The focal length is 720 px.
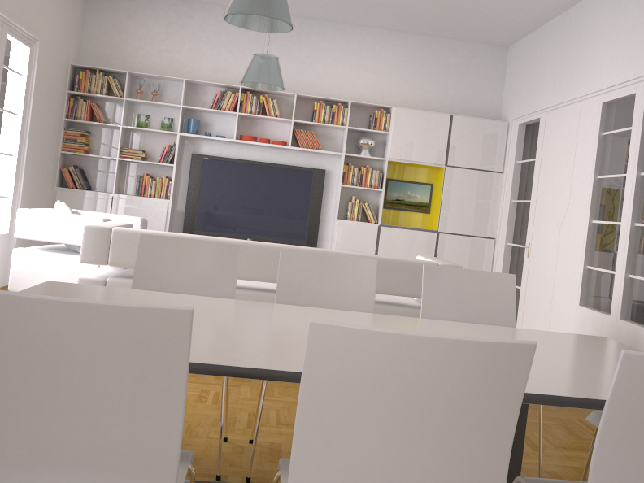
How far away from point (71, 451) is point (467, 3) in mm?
7107

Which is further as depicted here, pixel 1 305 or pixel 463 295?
pixel 463 295

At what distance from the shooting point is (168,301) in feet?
9.21

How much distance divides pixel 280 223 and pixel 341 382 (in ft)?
24.7

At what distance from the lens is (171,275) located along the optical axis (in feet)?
11.2

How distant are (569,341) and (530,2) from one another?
5348 mm

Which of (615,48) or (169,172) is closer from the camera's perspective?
(615,48)

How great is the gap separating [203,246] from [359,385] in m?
2.11

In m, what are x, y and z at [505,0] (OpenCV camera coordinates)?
(1.90, -2.50, 7.32)

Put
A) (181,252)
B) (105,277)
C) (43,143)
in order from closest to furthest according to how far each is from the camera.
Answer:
1. (181,252)
2. (105,277)
3. (43,143)

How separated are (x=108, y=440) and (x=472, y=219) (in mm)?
7827

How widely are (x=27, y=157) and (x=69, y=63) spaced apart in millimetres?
1591

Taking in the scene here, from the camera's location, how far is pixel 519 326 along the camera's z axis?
7860 millimetres

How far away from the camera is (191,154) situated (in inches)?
352

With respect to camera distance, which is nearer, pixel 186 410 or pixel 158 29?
pixel 186 410

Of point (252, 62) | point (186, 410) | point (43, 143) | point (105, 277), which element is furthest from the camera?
point (43, 143)

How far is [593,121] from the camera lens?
6493 mm

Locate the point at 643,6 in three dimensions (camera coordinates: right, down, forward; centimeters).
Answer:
(265, -194, 577)

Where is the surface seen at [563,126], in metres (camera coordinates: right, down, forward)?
(2.45, -1.17, 7.20)

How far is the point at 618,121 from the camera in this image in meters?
6.12

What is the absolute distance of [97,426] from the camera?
1476 mm

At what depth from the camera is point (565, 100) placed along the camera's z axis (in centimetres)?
710

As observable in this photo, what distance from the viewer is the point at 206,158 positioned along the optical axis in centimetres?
887
